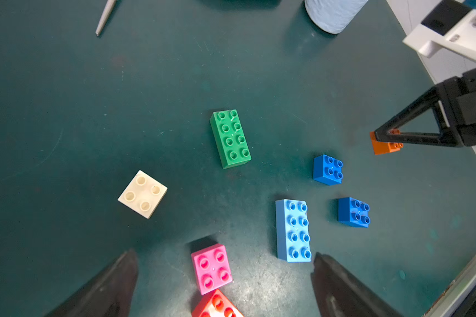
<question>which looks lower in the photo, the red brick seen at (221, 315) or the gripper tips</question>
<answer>The red brick seen at (221, 315)</answer>
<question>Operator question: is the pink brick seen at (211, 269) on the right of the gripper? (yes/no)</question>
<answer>No</answer>
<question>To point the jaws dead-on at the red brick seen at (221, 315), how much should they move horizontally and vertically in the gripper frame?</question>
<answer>0 cm to the left, 10 cm down</answer>
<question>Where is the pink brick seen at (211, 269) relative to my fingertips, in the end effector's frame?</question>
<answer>1 cm to the left, 7 cm down, 5 cm forward</answer>
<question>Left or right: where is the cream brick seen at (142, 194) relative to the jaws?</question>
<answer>Left</answer>
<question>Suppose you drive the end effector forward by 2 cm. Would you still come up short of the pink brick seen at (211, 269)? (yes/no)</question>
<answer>Yes</answer>
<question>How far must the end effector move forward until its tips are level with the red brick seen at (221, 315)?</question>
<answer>3 cm</answer>
